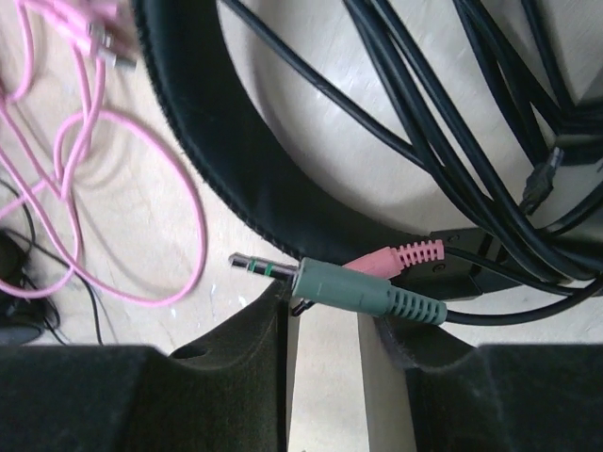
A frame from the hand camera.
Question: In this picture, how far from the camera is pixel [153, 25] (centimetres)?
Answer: Roughly 14.1 centimetres from the viewpoint.

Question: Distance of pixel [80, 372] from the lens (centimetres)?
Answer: 3.5 centimetres or so.

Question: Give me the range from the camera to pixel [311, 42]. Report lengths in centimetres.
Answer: 15.5 centimetres.

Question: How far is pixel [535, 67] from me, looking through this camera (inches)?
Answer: 4.7 inches or so.

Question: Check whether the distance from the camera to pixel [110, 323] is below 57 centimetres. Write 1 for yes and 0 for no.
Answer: 1

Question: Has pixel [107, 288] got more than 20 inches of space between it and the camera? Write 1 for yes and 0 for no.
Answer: 0

